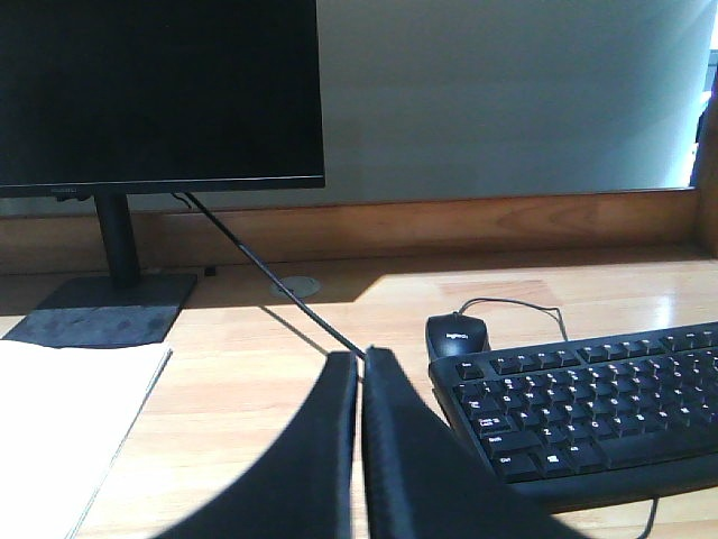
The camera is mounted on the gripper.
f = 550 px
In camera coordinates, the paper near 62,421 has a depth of 0.47 m.
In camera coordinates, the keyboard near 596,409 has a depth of 0.44 m.
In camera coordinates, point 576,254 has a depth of 0.82 m.
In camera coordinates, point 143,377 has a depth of 0.54 m.
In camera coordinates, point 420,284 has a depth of 0.73 m.
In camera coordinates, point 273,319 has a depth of 0.65 m.
